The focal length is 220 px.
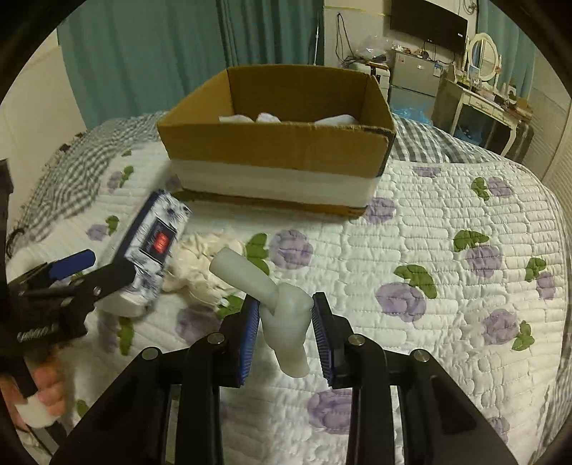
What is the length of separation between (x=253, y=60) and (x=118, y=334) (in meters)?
2.208

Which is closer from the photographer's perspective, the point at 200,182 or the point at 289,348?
the point at 289,348

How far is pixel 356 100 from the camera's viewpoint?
10.43 inches

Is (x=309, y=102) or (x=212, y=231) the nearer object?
(x=212, y=231)

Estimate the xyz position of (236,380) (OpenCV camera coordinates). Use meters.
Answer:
(-0.016, 0.045, 0.060)

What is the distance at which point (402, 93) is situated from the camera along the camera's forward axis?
3.897ft

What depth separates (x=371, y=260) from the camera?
203 mm

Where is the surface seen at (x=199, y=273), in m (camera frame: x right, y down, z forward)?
(-0.070, 0.027, 0.170)

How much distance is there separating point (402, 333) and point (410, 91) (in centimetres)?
174.4

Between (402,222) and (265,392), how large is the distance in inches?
8.49

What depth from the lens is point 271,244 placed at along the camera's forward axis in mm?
219

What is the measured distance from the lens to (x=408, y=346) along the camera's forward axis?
147mm

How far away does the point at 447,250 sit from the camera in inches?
7.35

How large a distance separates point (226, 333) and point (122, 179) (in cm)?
36.0

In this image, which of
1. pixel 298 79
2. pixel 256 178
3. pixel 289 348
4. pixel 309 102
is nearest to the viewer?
pixel 289 348

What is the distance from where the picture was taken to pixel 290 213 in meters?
0.238

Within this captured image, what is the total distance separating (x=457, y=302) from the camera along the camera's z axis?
15.6 centimetres

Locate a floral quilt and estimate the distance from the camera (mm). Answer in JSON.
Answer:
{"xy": [447, 222], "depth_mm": 203}
